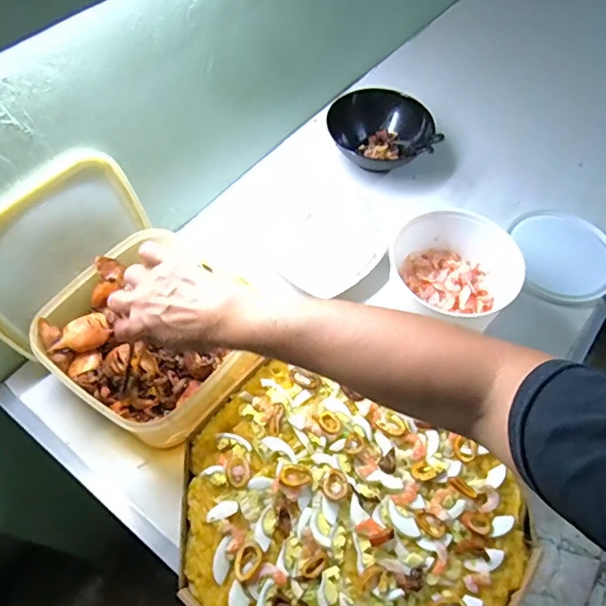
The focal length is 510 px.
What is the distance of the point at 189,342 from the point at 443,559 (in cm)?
32.3

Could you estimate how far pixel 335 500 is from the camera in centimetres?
51.9

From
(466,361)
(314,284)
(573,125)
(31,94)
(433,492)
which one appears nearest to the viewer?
(466,361)

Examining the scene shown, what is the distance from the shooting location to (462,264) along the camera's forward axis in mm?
689

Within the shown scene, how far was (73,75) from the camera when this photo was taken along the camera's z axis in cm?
50.6

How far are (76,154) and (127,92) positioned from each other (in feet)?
0.290

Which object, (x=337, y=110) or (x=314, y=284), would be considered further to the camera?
(x=337, y=110)

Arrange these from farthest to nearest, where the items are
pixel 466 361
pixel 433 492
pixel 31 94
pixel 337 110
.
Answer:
pixel 337 110, pixel 433 492, pixel 31 94, pixel 466 361

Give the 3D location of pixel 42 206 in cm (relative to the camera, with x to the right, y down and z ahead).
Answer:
(-27.3, -10.1, 55.1)

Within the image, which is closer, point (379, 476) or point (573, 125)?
point (379, 476)

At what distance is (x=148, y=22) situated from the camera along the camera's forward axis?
1.767 ft

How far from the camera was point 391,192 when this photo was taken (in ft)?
2.631

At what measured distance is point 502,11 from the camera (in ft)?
3.956

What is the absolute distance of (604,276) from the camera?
71.0 cm

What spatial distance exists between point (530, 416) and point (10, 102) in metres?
0.499

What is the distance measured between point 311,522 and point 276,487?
0.164ft

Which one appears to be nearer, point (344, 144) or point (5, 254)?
point (5, 254)

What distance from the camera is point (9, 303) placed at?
0.562m

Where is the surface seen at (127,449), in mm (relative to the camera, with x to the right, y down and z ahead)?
(-198, 166, 589)

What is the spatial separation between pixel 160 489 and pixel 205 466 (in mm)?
64

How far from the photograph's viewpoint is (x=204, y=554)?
510 mm

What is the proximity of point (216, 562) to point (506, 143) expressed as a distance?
1.359 m

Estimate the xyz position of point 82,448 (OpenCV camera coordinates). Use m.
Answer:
(-0.254, 0.168, 0.604)
